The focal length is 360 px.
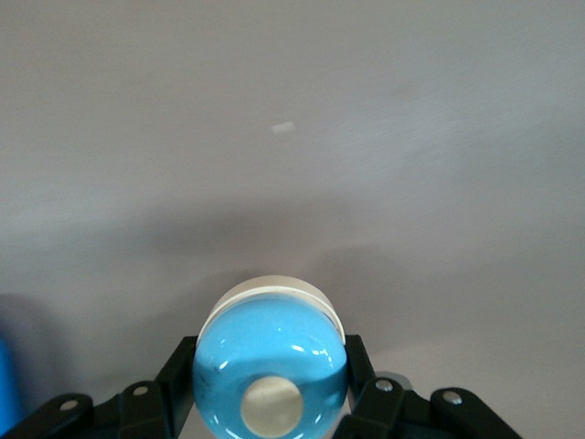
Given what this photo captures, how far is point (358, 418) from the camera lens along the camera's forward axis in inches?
3.56

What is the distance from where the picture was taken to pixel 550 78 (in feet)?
0.633

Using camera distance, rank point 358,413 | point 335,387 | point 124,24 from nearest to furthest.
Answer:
1. point 358,413
2. point 335,387
3. point 124,24

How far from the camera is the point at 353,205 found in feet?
0.666

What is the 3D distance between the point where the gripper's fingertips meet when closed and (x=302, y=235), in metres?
0.068

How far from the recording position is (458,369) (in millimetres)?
211

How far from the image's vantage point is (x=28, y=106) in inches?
7.98

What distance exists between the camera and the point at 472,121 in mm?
196

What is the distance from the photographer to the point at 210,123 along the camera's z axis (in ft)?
0.659

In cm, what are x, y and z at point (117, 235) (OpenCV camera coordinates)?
(-10.5, 0.9, 20.9)

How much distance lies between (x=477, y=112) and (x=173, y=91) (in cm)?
17.1

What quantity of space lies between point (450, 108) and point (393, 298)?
11.3cm

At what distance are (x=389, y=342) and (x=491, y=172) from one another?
0.375 ft

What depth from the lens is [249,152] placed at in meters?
0.202

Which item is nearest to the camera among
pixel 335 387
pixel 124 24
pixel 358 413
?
pixel 358 413

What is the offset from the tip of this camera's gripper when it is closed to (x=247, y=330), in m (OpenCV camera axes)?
(-0.005, -0.023, -0.044)

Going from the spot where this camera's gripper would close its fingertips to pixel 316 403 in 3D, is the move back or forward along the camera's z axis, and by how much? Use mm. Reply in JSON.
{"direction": "back", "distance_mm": 47}

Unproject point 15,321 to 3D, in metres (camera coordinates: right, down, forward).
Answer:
(-0.172, 0.062, 0.216)

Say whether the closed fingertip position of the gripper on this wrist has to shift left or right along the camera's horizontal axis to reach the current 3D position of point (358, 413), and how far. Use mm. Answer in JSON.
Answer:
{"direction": "right", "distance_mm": 28}

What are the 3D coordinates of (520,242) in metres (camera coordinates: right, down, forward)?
(0.130, 0.013, 0.202)

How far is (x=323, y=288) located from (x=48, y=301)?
167 mm

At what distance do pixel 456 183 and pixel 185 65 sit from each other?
16.7cm

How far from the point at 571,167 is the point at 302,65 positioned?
162 mm

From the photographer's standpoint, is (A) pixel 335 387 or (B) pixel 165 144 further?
(B) pixel 165 144

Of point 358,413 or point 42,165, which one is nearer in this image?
point 358,413

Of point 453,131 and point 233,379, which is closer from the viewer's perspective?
point 233,379

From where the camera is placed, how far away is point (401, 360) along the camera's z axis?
211 mm
